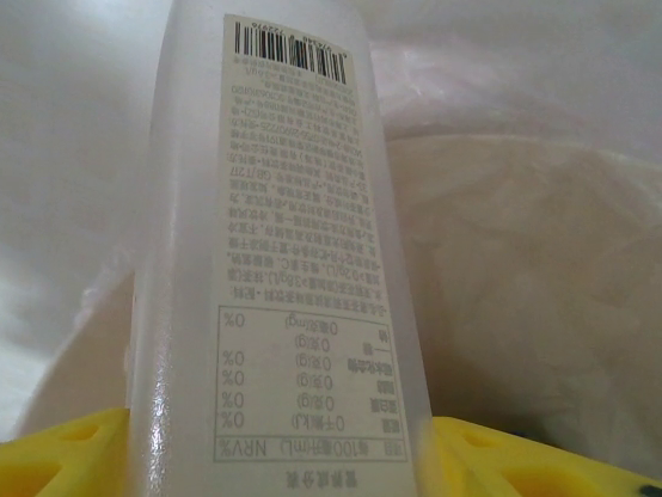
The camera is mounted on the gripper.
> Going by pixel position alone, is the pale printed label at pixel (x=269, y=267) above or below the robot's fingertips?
above
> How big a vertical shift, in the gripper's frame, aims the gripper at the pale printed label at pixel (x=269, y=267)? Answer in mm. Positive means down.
-37
